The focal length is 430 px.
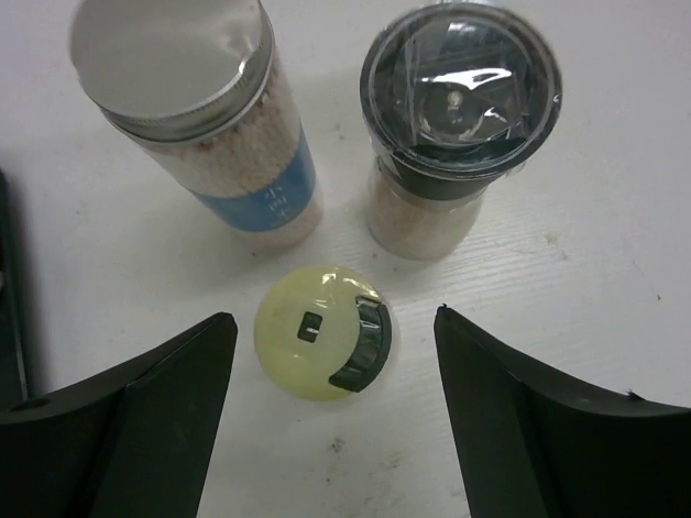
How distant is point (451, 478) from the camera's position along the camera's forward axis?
23.0cm

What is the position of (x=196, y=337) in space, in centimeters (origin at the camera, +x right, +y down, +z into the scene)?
(-4.0, 2.1, 11.7)

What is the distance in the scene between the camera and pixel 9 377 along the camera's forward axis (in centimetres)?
25.6

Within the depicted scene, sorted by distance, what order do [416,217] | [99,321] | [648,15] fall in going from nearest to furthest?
[416,217] → [99,321] → [648,15]

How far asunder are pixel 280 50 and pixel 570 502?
0.983 feet

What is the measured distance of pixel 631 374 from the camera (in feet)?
0.773

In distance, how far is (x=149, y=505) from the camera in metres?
0.087

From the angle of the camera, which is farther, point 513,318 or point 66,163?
point 66,163

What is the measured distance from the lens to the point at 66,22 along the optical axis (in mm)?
307

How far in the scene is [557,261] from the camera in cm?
25.1

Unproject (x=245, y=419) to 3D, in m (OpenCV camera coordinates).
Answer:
(-0.056, 0.091, 0.243)

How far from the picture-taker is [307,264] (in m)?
0.260

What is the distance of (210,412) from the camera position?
0.124m

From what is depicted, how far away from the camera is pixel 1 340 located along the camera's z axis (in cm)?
26.1

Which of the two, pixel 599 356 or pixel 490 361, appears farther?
pixel 599 356

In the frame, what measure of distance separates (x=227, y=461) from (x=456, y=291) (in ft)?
0.529

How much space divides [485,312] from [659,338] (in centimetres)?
9.7

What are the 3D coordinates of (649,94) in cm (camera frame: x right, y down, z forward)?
(19.2, -10.4, 27.0)

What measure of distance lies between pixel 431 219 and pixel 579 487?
14.0cm

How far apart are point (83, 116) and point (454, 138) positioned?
0.269m

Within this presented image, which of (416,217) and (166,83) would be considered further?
(416,217)

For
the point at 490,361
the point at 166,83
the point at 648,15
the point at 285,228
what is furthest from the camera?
the point at 648,15

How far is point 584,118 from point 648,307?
0.397 feet
